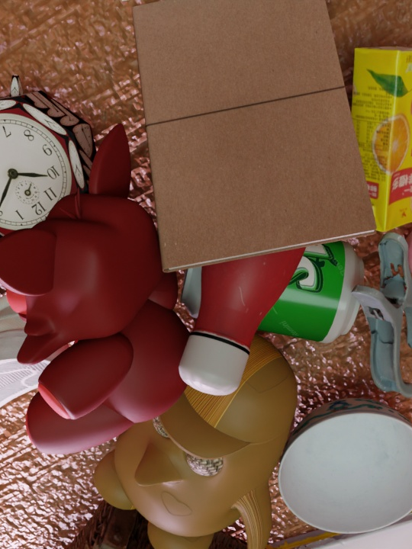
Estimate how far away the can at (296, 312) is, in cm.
58.3
